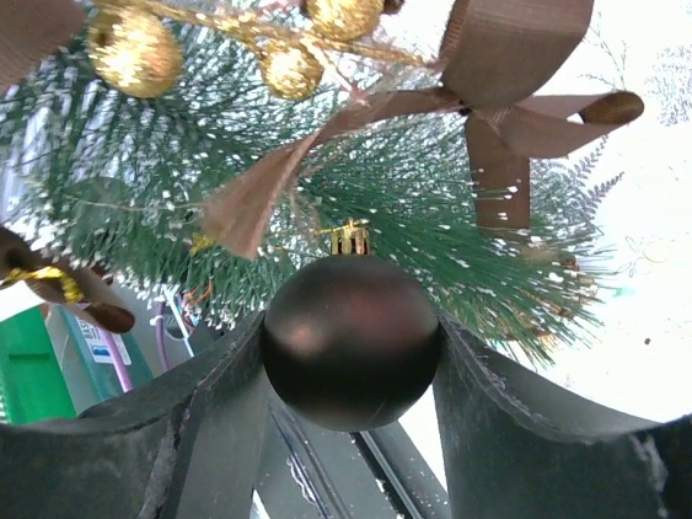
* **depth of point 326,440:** 38.8 cm
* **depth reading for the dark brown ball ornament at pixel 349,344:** 11.5 cm
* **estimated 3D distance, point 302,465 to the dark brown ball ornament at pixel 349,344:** 32.2 cm
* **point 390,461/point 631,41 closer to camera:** point 631,41
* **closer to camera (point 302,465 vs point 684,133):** point 684,133
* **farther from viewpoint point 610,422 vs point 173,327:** point 173,327
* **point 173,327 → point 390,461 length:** 30.8 cm
